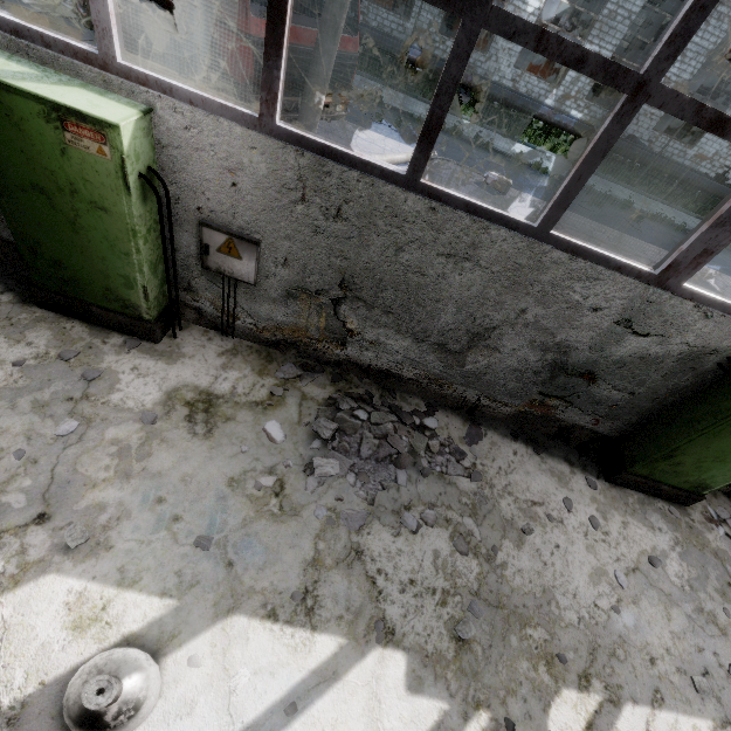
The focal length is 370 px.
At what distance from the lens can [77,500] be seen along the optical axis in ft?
11.1

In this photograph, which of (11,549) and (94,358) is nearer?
(11,549)

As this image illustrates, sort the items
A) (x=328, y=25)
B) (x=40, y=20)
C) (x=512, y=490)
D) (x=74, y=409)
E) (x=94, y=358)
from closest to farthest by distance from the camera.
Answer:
(x=74, y=409)
(x=94, y=358)
(x=512, y=490)
(x=328, y=25)
(x=40, y=20)

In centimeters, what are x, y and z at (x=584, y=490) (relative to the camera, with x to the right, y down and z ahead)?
(305, 174, 518)

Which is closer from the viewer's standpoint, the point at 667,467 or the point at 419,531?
the point at 419,531

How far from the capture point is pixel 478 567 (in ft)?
13.3

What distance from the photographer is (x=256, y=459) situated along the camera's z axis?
161 inches

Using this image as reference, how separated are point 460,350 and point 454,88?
2687 millimetres

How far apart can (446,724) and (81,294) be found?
18.3 ft

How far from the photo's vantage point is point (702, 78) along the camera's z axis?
22304mm

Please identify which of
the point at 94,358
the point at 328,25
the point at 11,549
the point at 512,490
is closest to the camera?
the point at 11,549

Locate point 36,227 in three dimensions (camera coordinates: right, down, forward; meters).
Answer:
(-3.21, -1.35, 3.70)

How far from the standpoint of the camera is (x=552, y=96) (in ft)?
69.9

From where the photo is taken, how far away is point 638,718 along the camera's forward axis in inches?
141

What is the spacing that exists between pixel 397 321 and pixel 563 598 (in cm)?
361

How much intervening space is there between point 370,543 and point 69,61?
16.4 feet

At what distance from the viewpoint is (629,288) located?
373 cm

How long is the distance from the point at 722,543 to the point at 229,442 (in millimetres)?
6922

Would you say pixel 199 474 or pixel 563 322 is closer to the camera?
pixel 199 474

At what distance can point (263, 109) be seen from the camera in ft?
10.2

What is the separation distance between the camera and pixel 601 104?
21.4 m

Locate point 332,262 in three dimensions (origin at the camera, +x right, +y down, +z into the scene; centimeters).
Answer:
(-35, -110, 402)

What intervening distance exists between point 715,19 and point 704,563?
87.9 ft
